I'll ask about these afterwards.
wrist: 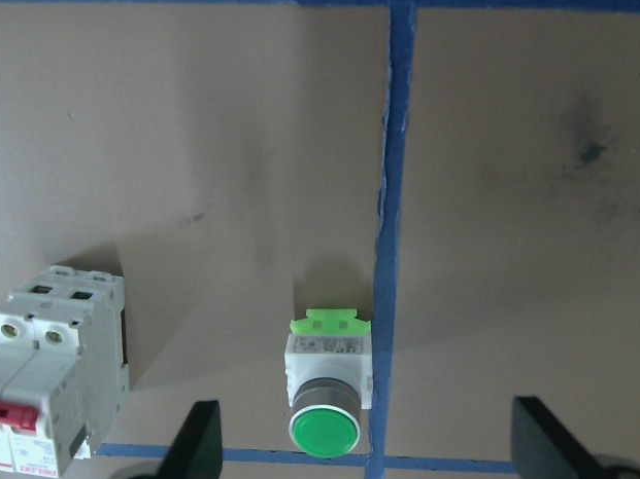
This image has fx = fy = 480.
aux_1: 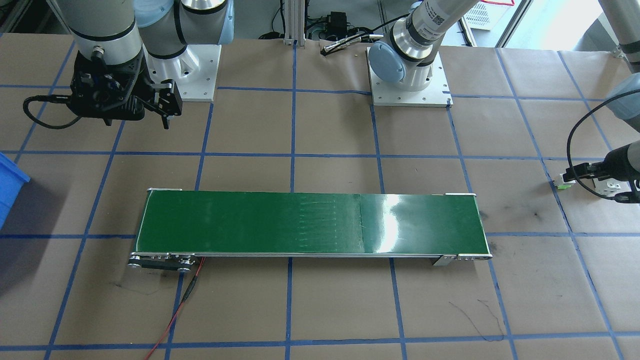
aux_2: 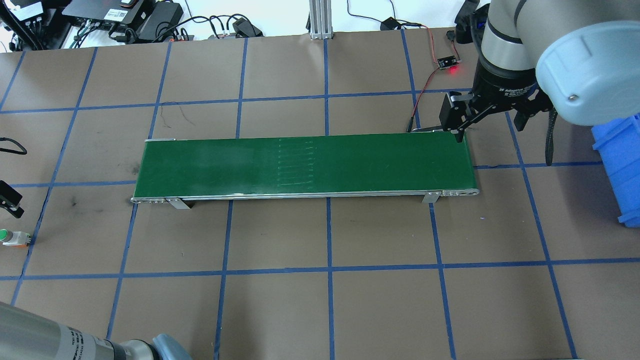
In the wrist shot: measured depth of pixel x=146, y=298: 23.3 cm
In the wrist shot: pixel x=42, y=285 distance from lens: 21.2 cm
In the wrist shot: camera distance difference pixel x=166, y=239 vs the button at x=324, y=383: 3.1 cm
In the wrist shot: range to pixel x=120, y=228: 21.7 cm
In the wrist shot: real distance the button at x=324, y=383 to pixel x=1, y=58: 18.1 cm
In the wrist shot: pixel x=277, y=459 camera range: 27.4 cm
